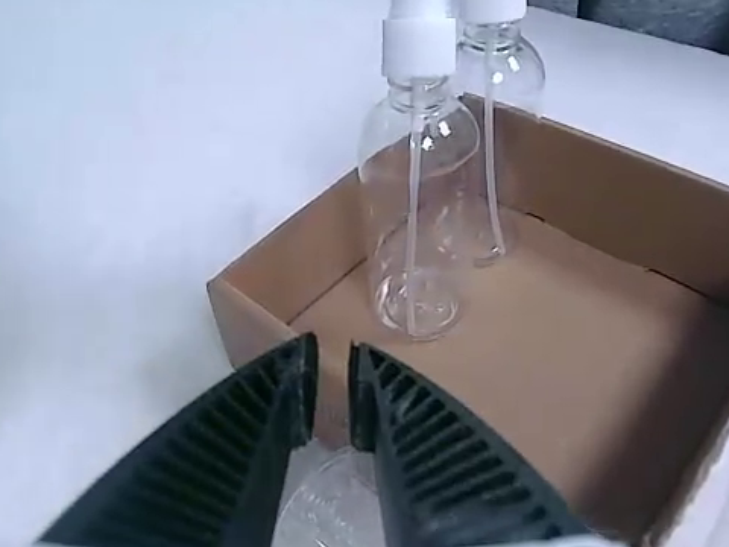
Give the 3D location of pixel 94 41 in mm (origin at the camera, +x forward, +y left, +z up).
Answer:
(507, 200, 172)

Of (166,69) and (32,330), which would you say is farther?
(166,69)

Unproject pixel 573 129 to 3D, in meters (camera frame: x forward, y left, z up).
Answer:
(0.283, -0.087, 0.060)

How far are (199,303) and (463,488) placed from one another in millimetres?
238

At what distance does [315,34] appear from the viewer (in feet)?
1.656

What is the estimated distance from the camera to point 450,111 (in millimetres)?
232

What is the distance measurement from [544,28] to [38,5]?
1.317 ft

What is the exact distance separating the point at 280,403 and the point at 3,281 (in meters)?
0.265

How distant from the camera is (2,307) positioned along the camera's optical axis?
31.5cm

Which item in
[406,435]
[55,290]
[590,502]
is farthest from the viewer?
[55,290]

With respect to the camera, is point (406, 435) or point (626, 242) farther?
point (626, 242)

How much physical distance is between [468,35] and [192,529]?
20.8cm

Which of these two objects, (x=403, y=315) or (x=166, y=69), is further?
(x=166, y=69)

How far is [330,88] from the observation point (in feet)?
1.475

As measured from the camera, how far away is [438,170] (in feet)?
0.786

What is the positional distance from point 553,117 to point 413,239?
200mm

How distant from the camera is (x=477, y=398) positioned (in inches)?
10.68

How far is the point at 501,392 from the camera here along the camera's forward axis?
10.73 inches

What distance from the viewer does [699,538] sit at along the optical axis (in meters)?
0.228

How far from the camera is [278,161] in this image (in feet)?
1.288

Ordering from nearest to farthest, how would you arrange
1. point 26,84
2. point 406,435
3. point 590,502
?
point 406,435 < point 590,502 < point 26,84

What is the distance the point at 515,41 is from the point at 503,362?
0.413ft

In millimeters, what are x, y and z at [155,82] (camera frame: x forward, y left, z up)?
(461, 141, 129)
